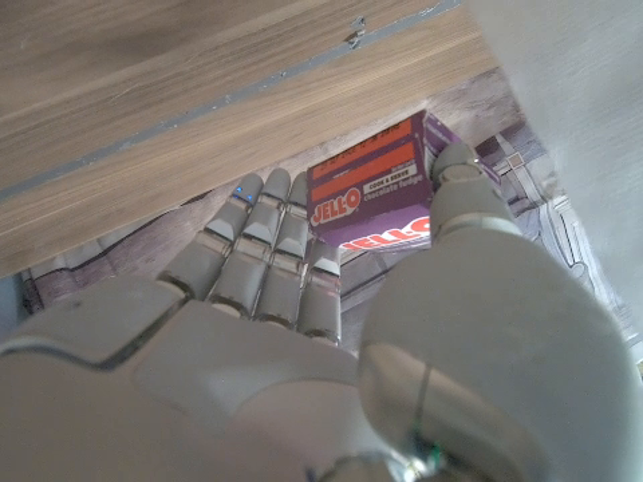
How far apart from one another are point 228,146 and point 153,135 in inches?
4.68

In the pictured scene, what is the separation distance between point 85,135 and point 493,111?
681 mm

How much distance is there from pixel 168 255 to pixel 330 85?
0.40 m

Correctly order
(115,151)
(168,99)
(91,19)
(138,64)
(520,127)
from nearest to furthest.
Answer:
(91,19)
(138,64)
(168,99)
(115,151)
(520,127)

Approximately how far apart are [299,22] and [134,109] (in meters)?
0.16

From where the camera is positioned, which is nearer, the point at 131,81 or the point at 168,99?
the point at 131,81

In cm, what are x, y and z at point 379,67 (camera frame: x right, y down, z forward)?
(7.4, -20.9, 40.4)

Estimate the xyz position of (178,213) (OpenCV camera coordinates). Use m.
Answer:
(-0.276, -0.049, 0.551)

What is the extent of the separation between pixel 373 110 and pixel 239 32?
0.36 metres

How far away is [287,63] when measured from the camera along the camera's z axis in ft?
1.00

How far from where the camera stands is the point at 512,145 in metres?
0.61

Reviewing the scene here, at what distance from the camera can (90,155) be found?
0.938ft

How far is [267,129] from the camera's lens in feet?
1.37

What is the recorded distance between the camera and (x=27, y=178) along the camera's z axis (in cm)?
27.1

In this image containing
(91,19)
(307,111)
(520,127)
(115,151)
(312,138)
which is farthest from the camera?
(520,127)

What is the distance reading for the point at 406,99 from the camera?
58.1 centimetres

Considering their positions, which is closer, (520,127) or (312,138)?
(312,138)

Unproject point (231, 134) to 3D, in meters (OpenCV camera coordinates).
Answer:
(-0.120, -0.128, 0.383)

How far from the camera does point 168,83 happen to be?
0.25 metres

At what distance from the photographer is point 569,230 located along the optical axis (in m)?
0.61

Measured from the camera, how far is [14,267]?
455 mm

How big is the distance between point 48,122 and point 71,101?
0.100 feet

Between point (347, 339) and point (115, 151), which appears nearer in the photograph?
point (115, 151)
